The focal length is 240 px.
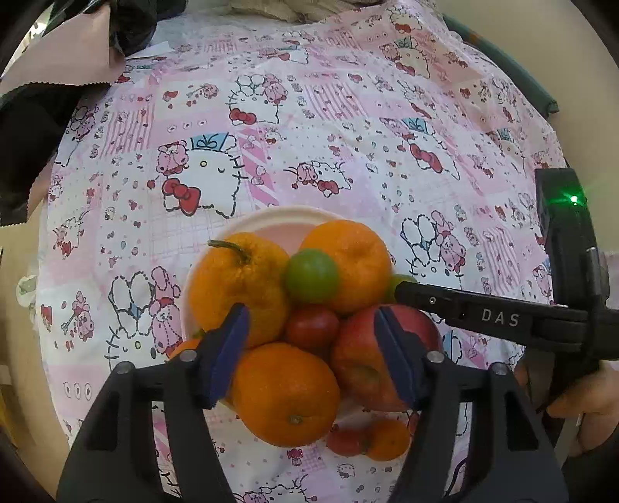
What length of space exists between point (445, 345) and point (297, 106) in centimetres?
37.8

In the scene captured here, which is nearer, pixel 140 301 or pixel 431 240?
pixel 140 301

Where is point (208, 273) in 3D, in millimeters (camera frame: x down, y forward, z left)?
(15, 130, 60)

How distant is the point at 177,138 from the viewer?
25.9 centimetres

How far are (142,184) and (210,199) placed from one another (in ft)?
0.31

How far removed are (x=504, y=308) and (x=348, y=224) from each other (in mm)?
127

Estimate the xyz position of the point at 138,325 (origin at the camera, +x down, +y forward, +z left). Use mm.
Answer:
(71, 169, 159)

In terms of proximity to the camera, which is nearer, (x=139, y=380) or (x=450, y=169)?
(x=139, y=380)

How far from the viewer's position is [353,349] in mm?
137

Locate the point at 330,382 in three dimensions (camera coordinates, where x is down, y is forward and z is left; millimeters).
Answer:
(79, 124, -12)

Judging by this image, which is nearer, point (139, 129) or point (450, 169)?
point (139, 129)

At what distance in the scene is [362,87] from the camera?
36.0cm

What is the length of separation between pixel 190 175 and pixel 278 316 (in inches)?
7.84

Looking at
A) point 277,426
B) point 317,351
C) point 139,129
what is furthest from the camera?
point 139,129

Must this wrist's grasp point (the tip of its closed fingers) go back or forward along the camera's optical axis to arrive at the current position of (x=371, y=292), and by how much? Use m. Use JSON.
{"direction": "forward", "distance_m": 0.038}

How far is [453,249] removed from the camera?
268 millimetres

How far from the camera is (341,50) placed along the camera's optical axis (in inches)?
17.35

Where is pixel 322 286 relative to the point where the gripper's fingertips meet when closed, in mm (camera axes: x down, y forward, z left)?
(-12, 8, -7)

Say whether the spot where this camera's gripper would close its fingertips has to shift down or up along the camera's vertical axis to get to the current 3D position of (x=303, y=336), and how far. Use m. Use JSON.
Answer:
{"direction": "down", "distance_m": 0.021}

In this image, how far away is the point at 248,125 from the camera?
11.39 inches

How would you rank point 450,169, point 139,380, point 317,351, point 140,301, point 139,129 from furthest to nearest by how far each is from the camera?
point 450,169, point 139,129, point 140,301, point 317,351, point 139,380

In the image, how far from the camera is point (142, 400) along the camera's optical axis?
2.22 inches

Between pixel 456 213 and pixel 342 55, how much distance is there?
0.44 metres

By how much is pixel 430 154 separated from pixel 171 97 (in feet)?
1.39

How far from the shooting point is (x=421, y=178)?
11.68 inches

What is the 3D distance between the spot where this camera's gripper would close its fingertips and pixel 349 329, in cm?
3.3

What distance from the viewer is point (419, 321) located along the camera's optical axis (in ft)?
0.44
